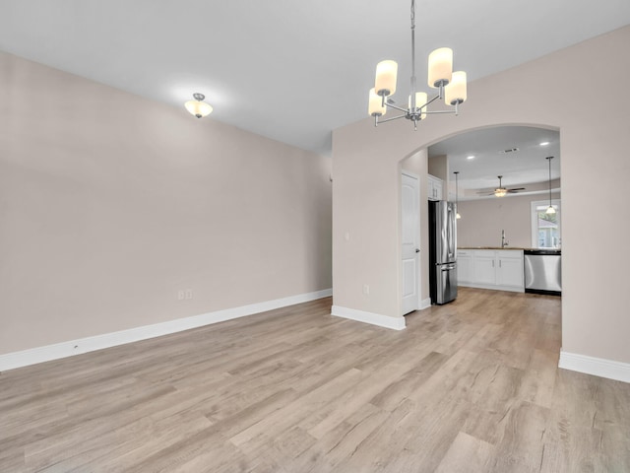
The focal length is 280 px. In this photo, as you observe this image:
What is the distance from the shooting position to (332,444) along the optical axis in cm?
160

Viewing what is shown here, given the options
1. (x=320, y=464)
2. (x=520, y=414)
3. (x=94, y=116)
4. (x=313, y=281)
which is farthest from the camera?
(x=313, y=281)

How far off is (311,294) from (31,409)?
13.4 ft

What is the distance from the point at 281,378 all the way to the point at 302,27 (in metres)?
2.94

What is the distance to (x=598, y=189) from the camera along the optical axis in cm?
242

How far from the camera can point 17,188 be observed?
2.68 meters

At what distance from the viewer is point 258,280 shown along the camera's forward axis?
4684 millimetres

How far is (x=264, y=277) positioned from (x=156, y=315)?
1.71m

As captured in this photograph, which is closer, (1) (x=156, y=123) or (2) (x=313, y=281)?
(1) (x=156, y=123)

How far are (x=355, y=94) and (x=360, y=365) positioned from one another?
3.01m

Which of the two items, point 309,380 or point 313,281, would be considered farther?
point 313,281

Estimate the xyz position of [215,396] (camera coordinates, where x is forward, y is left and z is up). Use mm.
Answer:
(2119, 749, -1199)

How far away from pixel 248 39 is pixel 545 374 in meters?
3.87

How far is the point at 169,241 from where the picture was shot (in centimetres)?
368

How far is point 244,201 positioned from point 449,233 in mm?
3692

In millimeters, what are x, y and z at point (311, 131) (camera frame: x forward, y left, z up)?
(4617, 56, 1713)

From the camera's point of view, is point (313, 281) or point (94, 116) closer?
point (94, 116)

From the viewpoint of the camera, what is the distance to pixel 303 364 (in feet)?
8.74

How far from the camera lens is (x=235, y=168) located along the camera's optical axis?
4.42 metres

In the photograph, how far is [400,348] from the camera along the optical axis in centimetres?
303

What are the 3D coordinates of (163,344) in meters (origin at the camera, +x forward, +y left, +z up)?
(3.22, 1.72, -1.23)

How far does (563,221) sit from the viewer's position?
261 centimetres

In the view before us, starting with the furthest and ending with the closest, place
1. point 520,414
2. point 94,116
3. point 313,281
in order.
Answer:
point 313,281, point 94,116, point 520,414
